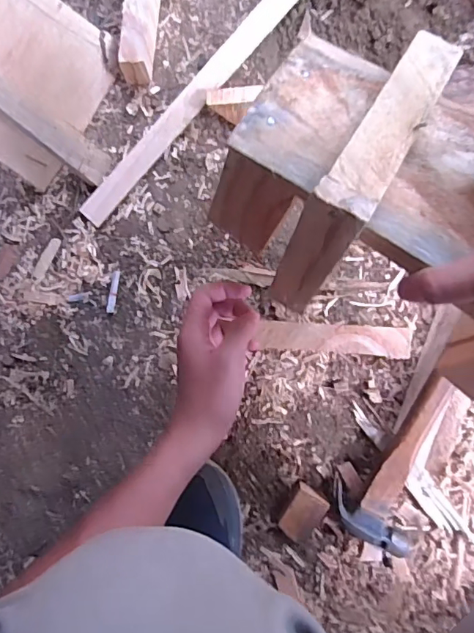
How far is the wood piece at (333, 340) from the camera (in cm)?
53.6
